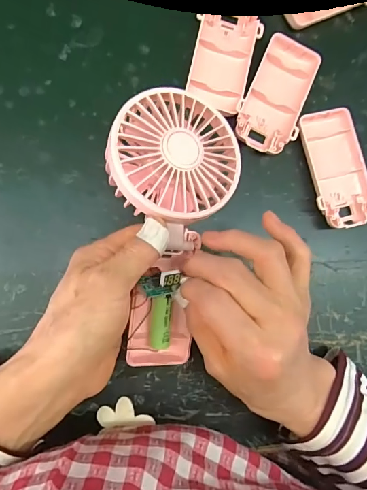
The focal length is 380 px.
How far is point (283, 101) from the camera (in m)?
0.30
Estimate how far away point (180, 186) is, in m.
0.23
